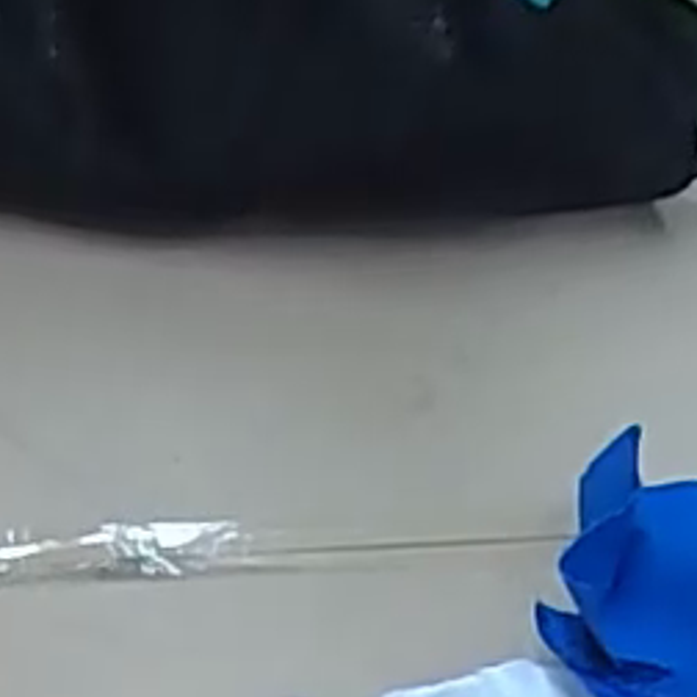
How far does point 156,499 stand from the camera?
35.8 cm

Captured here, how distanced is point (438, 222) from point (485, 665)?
6.04 inches

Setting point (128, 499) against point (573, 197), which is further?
point (573, 197)

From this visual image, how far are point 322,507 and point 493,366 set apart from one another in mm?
67

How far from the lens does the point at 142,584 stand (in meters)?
0.344

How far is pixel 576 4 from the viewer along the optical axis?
0.427 m

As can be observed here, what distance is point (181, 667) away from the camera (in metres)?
0.326

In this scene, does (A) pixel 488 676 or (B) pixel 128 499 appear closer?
(A) pixel 488 676

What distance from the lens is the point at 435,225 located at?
1.445ft

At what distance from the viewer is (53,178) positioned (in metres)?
0.443

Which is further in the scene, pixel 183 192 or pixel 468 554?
pixel 183 192

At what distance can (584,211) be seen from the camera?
44.5 centimetres

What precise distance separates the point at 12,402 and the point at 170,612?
7.8 cm

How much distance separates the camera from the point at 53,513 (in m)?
0.354

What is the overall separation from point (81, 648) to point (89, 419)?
2.67 inches

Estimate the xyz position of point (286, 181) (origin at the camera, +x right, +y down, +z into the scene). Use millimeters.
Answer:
(-17, -45, 434)

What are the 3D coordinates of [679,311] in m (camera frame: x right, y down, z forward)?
(0.084, -0.009, 0.416)

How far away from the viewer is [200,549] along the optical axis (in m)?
0.350

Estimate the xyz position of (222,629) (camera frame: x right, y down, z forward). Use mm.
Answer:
(-27, 61, 335)

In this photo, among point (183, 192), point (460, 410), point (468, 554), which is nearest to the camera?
point (468, 554)

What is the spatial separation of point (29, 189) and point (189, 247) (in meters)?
0.051

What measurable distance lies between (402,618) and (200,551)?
48 millimetres

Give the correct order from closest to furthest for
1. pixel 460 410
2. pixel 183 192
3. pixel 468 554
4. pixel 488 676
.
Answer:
1. pixel 488 676
2. pixel 468 554
3. pixel 460 410
4. pixel 183 192
